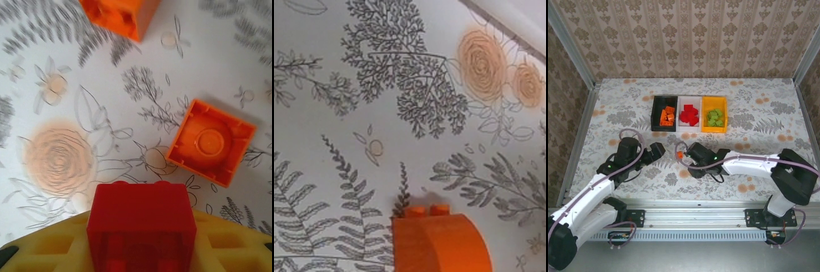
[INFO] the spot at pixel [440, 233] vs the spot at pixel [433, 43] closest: spot at pixel [440, 233]
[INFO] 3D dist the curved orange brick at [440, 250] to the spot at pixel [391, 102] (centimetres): 7.3
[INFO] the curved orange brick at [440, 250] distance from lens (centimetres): 20.1
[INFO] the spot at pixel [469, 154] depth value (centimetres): 26.2
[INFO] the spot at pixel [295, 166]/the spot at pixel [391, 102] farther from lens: spot at pixel [391, 102]
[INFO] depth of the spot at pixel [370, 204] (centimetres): 21.5
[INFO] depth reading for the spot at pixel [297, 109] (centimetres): 19.7
